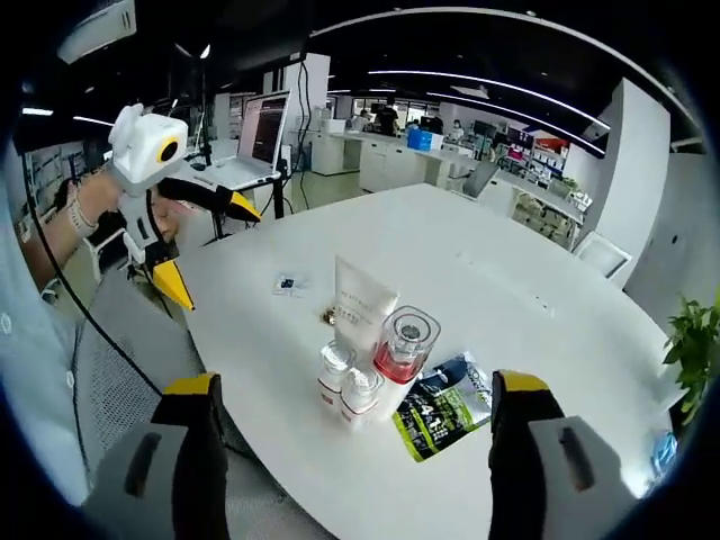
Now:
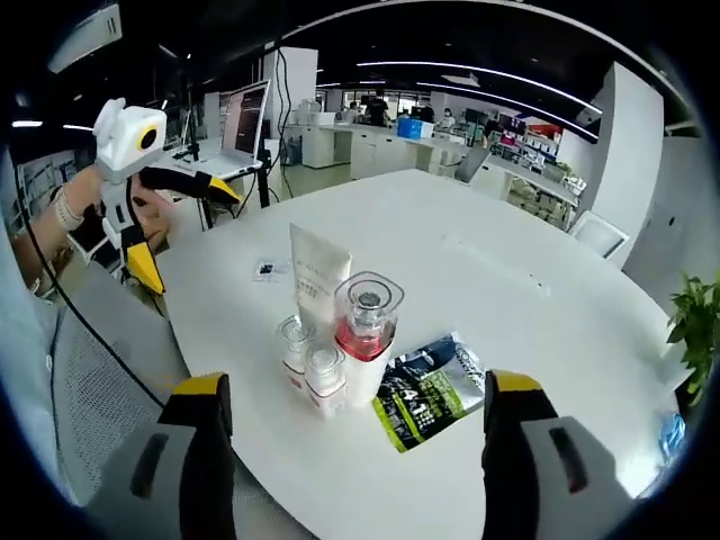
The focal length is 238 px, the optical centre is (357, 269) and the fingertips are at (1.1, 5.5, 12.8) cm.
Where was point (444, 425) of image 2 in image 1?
[456, 438]
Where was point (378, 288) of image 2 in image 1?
[418, 322]
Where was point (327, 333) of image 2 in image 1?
[367, 358]
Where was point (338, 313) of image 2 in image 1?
[380, 341]
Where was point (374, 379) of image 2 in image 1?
[399, 397]
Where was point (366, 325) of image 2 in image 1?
[404, 353]
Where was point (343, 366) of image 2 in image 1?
[381, 388]
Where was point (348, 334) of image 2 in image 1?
[386, 359]
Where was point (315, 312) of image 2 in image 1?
[356, 338]
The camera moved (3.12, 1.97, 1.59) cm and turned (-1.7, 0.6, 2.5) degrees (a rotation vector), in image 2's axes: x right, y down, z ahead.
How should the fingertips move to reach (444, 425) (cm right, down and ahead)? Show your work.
Same point in image 1: (456, 438)
Lens distortion: too large to triangulate
Estimated depth ≈ 21.1 cm
Right of the camera ≈ 9.8 cm
Down from the camera ≈ 17.5 cm
Offset = (right, down, depth) - fingertips = (9.8, 17.5, 21.1) - (1.1, 5.5, 12.8) = (8.7, 12.0, 8.3) cm
Between the fingers? no
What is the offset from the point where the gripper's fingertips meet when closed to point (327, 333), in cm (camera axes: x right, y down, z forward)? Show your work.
Same point in image 1: (367, 358)
Lens distortion: small
Without the rotation = (367, 358) rotated by (1.7, -0.6, -2.5) degrees = (368, 350)
Shift in x = 368 - 327 = 41 px
Pixels from centre = 368 - 357 = 11 px
Depth = (focal length · move right - pixels from centre · move ahead) / shift = (238 · 3.12 - 11 · 1.59) / 41 = (742.56 - 17.49) / 41 = 725.07 / 41 = 17.7 cm
Right of the camera ≈ -2.3 cm
Down from the camera ≈ 4.9 cm
Offset = (right, down, depth) - fingertips = (-2.3, 4.9, 17.7) - (1.1, 5.5, 12.8) = (-3.4, -0.6, 4.9) cm
Between the fingers? no
